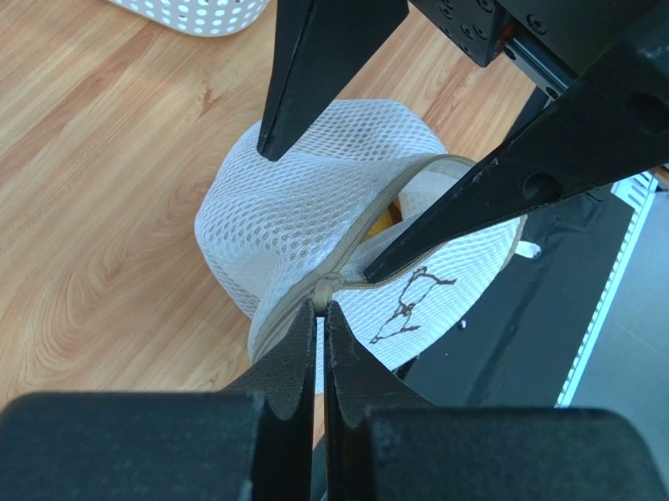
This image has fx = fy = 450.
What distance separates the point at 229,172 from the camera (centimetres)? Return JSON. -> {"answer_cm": 21.9}
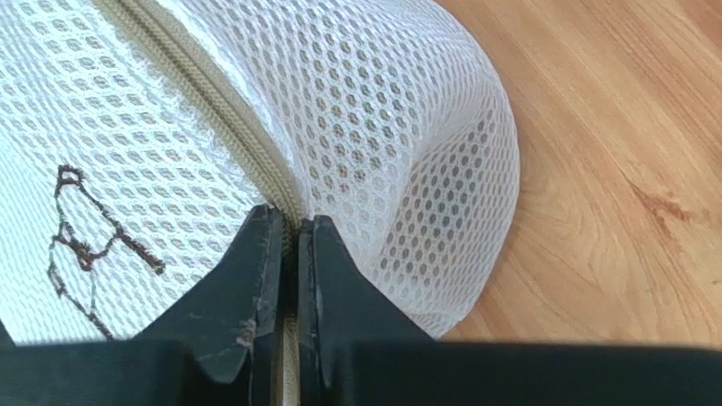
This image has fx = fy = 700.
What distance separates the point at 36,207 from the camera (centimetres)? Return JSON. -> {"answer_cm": 17.7}
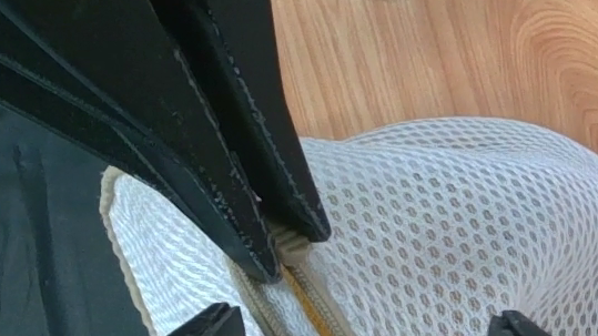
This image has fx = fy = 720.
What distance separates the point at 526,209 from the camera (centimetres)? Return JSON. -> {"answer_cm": 18.9}
